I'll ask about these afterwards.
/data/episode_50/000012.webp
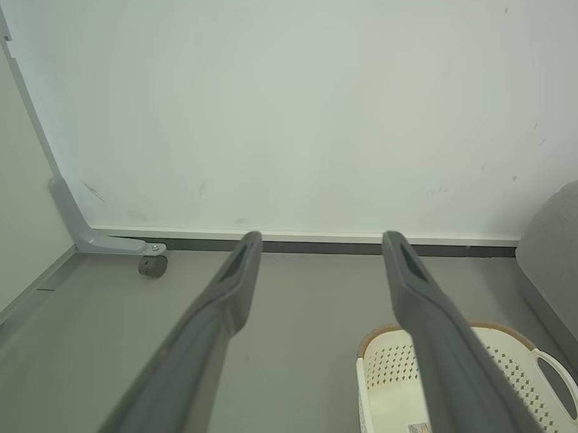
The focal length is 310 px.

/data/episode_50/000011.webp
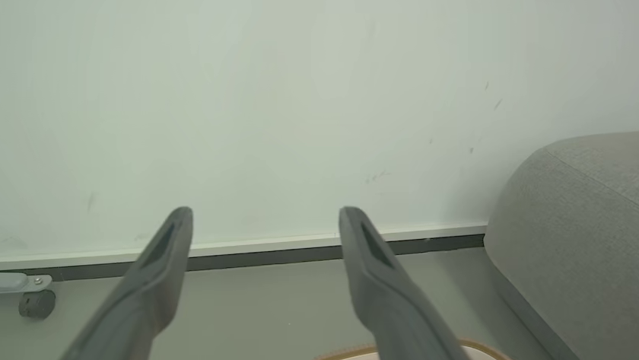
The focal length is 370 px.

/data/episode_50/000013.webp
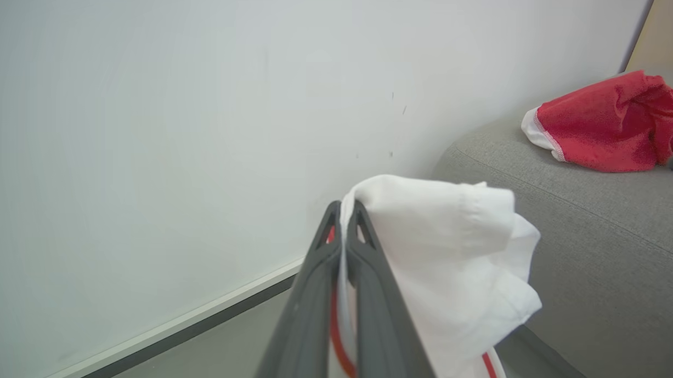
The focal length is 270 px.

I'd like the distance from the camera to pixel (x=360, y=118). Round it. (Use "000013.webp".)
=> From the lens, pixel (x=360, y=118) is about 51 cm away.
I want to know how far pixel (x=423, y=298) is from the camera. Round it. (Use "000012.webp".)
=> The camera is separated from pixel (x=423, y=298) by 8 cm.
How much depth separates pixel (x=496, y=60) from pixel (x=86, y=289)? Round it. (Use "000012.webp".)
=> Pixel (x=86, y=289) is farther from the camera than pixel (x=496, y=60) by 17 cm.
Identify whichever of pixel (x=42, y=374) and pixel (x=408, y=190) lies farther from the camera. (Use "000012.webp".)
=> Comparing pixel (x=408, y=190) and pixel (x=42, y=374), the more distant object is pixel (x=408, y=190).
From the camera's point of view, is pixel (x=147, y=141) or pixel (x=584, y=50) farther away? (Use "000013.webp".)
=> Of pixel (x=584, y=50) and pixel (x=147, y=141), the more remote from the camera is pixel (x=584, y=50).
